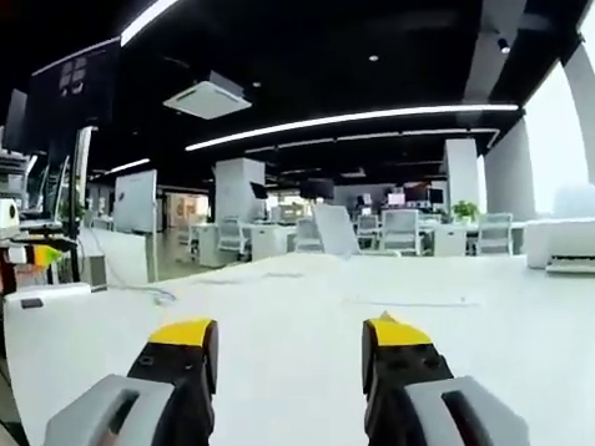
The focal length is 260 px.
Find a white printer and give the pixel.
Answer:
(579, 243)

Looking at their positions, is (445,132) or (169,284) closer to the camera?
(169,284)

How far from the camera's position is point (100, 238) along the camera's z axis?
5.579 ft

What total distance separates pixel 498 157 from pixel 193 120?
239.55 inches

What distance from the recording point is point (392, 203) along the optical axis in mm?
5144

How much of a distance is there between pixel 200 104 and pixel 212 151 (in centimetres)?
170.9

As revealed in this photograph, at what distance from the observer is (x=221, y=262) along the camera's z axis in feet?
14.035

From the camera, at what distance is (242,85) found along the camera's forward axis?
10.486 feet

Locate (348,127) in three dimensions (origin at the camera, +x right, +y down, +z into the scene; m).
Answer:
(0.970, -1.776, 4.631)

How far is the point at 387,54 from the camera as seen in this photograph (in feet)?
8.040

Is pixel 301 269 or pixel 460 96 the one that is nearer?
pixel 301 269

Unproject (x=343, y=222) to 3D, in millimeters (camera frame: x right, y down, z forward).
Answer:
(312, -2, 1761)

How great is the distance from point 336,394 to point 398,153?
5.519m

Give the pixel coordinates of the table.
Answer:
(515, 361)

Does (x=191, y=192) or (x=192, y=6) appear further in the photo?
(x=191, y=192)

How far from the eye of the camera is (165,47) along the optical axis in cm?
214.5

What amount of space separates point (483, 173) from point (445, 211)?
1.460 meters

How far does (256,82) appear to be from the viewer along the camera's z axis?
10.359 feet

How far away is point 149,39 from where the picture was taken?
1.932m
